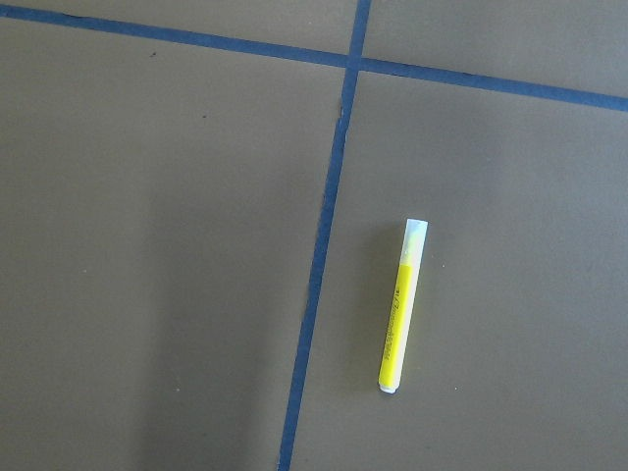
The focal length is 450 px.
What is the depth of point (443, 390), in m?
0.353
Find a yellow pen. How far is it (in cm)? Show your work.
Location: (415, 228)
Edge pixels: (387, 391), (417, 220)
Apparent span = sqrt((417 - 387)^2 + (391 - 220)^2) = 174 px
Physical span ≈ 13.2 cm
Depth = focal length * physical span / apparent span = 450 * 13.2 / 174 = 34.1 cm
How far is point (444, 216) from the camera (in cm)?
35.3
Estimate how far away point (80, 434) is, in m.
0.366
